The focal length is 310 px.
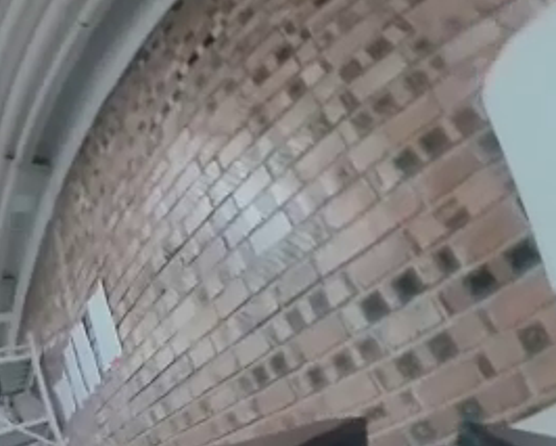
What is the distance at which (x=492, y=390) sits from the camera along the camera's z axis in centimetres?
36.2

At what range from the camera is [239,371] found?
2.337 feet

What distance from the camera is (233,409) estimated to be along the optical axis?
722 millimetres

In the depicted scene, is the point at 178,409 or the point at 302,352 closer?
the point at 302,352

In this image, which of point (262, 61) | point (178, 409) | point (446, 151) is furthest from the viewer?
point (178, 409)

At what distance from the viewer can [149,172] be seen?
1.030 meters

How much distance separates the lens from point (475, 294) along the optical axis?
40.2cm

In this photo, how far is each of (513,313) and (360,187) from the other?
1.113 ft

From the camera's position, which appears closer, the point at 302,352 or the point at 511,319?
the point at 511,319

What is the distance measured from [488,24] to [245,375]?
2.844 feet

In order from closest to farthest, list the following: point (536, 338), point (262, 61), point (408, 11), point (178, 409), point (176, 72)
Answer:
point (536, 338) → point (408, 11) → point (262, 61) → point (178, 409) → point (176, 72)

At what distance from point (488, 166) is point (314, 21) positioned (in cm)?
52.0

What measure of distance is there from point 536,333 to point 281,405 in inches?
20.79

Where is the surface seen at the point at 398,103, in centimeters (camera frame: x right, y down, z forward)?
(20.0, -22.0, 52.5)

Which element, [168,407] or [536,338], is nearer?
[536,338]

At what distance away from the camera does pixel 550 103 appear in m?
0.162

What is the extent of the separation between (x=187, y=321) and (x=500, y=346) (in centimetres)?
74.4

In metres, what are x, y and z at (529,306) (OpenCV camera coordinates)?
(0.356, 0.121, 0.344)

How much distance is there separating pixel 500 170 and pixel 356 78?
335 millimetres

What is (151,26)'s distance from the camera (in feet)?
4.017

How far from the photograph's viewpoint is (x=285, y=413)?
620 mm

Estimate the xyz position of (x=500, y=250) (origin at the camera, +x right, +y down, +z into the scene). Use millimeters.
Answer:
(324, 36, 385)

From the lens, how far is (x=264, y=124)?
2.393 feet
